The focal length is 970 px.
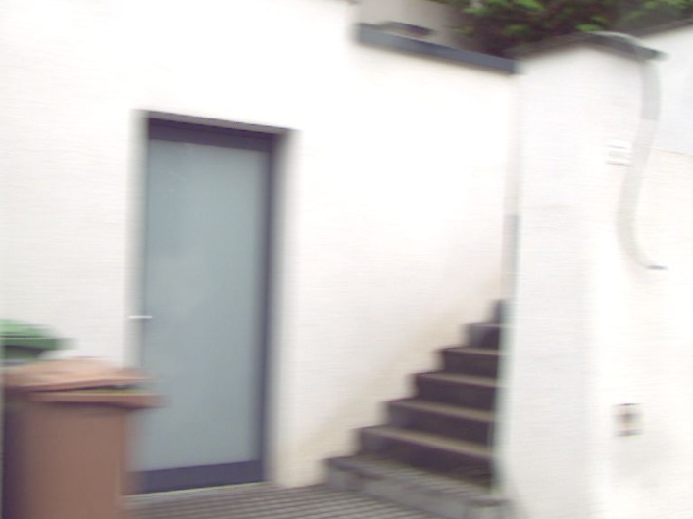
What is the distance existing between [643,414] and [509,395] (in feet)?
2.27

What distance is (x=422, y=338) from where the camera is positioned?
7095 mm

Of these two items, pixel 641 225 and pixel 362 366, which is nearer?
pixel 641 225

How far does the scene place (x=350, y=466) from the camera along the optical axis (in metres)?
6.26

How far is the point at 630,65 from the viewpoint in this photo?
5.54 m

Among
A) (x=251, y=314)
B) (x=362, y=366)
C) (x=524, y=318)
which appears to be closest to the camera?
(x=524, y=318)

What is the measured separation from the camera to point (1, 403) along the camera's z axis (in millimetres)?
3489

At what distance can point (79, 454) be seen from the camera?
3483mm

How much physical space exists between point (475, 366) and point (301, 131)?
1949mm

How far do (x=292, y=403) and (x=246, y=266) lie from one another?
915mm

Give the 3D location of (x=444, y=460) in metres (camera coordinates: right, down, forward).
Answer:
(0.56, 1.16, 5.89)

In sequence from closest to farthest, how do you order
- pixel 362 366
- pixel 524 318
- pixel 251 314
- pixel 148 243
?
pixel 524 318 → pixel 148 243 → pixel 251 314 → pixel 362 366

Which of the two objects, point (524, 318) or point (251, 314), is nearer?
point (524, 318)

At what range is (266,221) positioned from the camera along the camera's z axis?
6321 millimetres

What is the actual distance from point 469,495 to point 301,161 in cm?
226

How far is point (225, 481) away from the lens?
243 inches

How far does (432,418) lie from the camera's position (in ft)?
20.7

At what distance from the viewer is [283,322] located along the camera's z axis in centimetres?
626

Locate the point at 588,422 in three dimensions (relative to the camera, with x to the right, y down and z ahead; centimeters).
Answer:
(120, 81, 515)

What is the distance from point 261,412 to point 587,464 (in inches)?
82.1

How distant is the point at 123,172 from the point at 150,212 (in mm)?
406

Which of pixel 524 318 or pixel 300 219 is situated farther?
pixel 300 219

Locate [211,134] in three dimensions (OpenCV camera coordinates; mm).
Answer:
(-853, -747, 6021)
